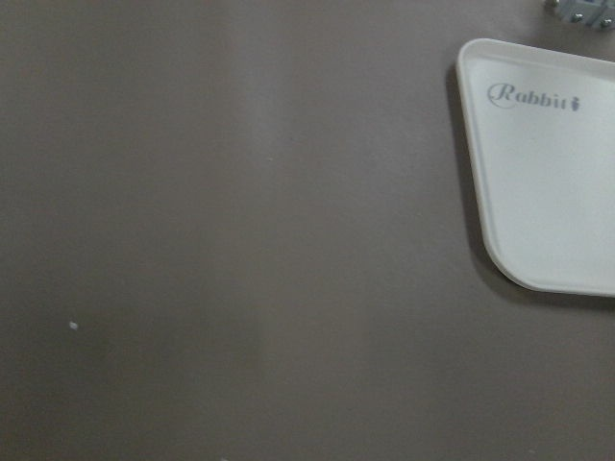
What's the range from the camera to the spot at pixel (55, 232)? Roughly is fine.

Somewhere near 267 millimetres.

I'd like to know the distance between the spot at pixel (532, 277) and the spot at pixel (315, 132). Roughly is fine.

183 millimetres

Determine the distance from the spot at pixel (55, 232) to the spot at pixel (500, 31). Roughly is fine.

I'd say 406 millimetres.

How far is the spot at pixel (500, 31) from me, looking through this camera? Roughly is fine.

That's 413 millimetres.

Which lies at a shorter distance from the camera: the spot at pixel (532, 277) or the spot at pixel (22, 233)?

That's the spot at pixel (22, 233).

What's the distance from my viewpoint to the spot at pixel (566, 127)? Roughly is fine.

372 millimetres or so.

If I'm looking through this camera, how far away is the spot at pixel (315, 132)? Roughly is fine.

It's 330 millimetres away.

